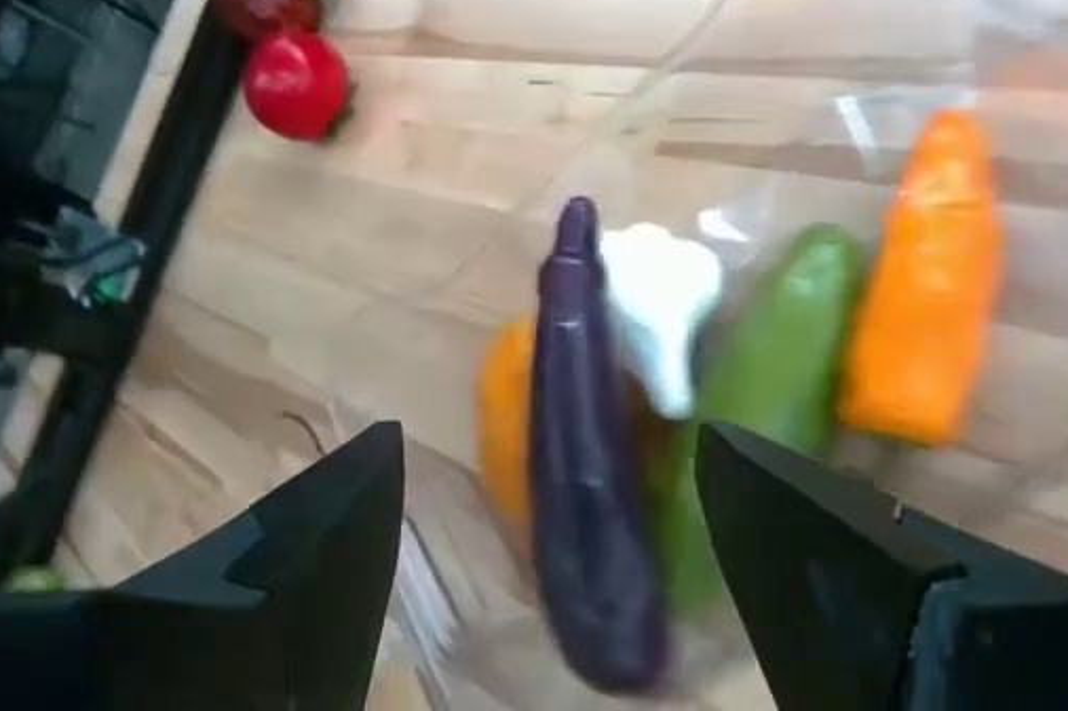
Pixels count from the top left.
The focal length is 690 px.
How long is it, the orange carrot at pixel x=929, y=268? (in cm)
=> 11.8 centimetres
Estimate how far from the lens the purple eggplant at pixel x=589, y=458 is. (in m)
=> 0.227 metres
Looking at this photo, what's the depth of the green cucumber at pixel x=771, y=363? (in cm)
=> 23.9 centimetres
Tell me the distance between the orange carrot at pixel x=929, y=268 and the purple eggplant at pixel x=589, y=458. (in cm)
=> 12.7 centimetres
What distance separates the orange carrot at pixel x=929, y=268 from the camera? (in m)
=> 0.222 metres
